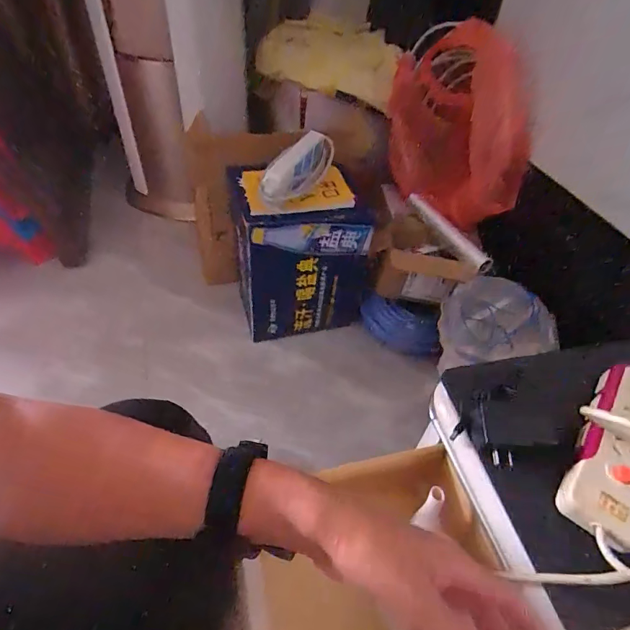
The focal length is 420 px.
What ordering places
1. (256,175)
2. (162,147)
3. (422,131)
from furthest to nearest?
(162,147) > (422,131) > (256,175)

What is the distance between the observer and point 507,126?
90.1 cm

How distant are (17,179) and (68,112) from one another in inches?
12.69

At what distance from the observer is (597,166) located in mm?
805

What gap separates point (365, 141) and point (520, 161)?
0.413 metres

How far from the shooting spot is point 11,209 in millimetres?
1004

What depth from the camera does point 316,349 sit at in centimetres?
96.8

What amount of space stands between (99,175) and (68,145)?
0.107m

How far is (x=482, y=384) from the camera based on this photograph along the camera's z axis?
1.542ft

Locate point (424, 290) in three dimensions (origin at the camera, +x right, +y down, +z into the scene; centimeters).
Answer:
(24.4, -5.5, 93.8)

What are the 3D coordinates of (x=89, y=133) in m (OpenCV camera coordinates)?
(-0.645, -0.517, 1.208)

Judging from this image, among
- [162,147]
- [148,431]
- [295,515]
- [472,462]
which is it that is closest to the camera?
[295,515]

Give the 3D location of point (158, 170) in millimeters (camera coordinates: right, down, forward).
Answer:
(-450, -416, 1219)

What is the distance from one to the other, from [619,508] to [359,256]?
596 mm

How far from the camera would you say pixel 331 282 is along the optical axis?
89.4cm

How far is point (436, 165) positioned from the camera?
1134 mm

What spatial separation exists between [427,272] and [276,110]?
56.9 centimetres

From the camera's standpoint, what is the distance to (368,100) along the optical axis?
1.126 m

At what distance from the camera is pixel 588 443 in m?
0.394

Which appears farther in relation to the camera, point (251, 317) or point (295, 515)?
point (251, 317)

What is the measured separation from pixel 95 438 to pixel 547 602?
1.181 ft

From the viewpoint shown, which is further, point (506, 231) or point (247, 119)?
point (247, 119)

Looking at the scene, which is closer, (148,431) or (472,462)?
(148,431)
